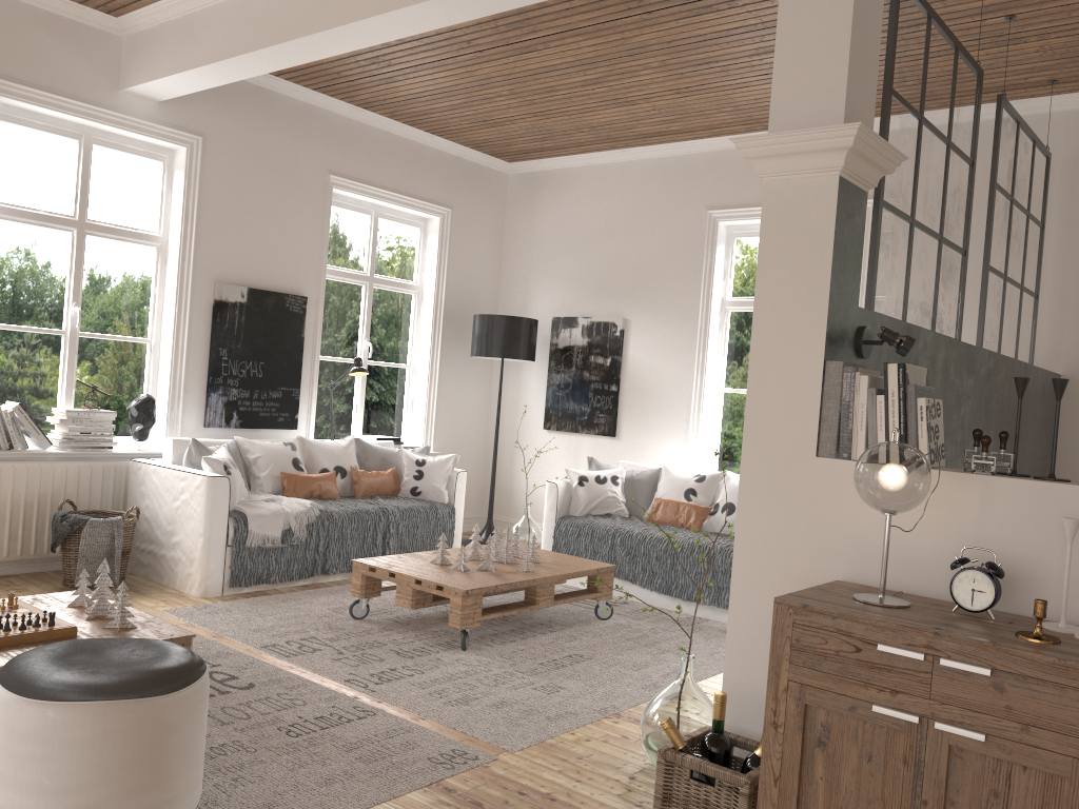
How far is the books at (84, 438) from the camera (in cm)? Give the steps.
Opposite edges: (47, 436), (113, 436)
Real size ≈ 37.6 cm
Size in pixels = 113 − 47 = 66 px
Focal length ≈ 930 px
Depth = focal length × real size / size in pixels = 930 × 37.6 / 66 = 529.8 cm
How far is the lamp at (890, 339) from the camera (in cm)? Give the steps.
Opposite edges: (854, 342), (915, 341)
Real size ≈ 18.4 cm
Size in pixels = √((915 − 854)² + (342 − 341)²) = 61 px
Depth = focal length × real size / size in pixels = 930 × 18.4 / 61 = 280.5 cm
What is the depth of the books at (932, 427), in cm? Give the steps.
Opposite edges: (929, 397), (932, 464)
Real size ≈ 18.3 cm
Size in pixels = √((932 − 929)² + (464 − 397)²) = 67 px
Depth = focal length × real size / size in pixels = 930 × 18.3 / 67 = 254.0 cm
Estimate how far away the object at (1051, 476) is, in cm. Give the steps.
Opposite edges: (1052, 378), (1051, 480)
Real size ≈ 26.1 cm
Size in pixels = √((1052 − 1051)² + (480 − 378)²) = 102 px
Depth = focal length × real size / size in pixels = 930 × 26.1 / 102 = 238.0 cm
